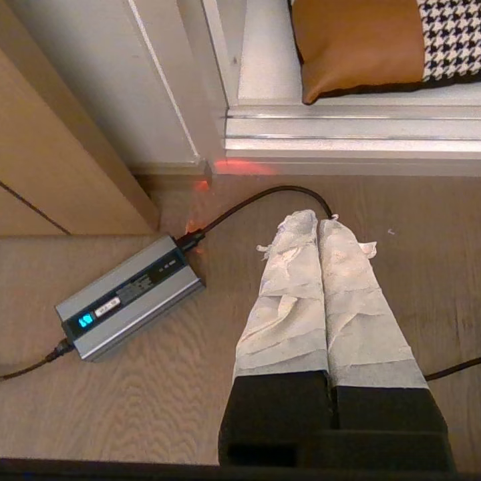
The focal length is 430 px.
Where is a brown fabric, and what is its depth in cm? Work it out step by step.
Position in the image: (361, 44)
Opposite edges: (298, 52), (422, 35)
Apparent size = √((422 - 298)² + (52 - 35)²) = 125 px
Physical size ≈ 19.0 cm
Depth = focal length · physical size / apparent size = 430 · 19.0 / 125 = 65.4 cm
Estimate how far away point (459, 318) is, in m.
0.689
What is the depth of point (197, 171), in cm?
75.2
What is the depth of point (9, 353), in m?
0.719
